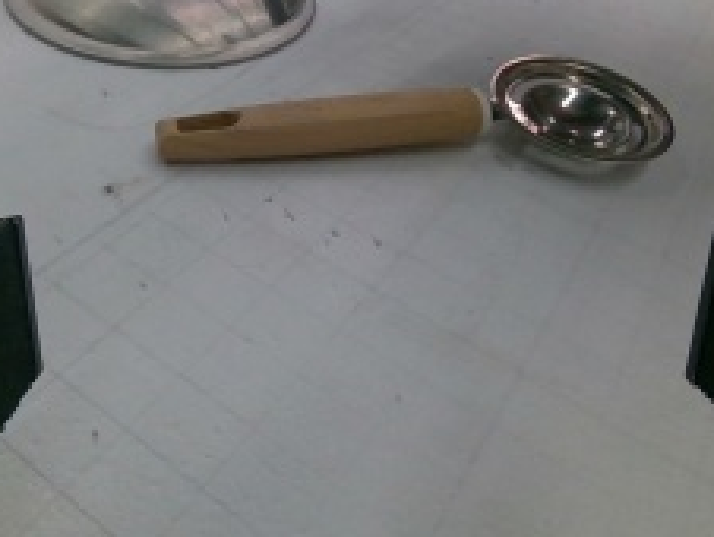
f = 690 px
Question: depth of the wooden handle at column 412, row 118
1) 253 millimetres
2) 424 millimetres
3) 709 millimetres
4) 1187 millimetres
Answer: 1) 253 millimetres

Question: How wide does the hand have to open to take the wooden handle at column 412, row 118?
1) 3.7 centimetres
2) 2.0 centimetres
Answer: 2) 2.0 centimetres

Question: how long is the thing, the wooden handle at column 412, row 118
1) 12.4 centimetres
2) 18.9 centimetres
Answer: 1) 12.4 centimetres

